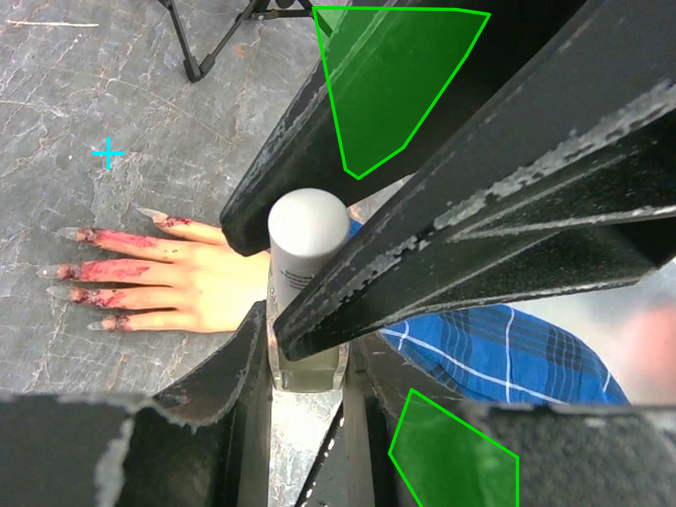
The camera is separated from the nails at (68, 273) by 315 mm.
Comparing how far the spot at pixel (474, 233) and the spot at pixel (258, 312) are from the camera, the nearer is the spot at pixel (474, 233).
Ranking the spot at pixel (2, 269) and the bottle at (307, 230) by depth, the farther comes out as the spot at pixel (2, 269).
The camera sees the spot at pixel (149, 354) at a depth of 335 mm.
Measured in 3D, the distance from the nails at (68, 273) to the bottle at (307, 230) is 298 mm.
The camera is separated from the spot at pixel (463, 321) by 438 mm.
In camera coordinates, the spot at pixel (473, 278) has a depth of 93 mm.
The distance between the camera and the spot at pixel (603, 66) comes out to 54 mm.
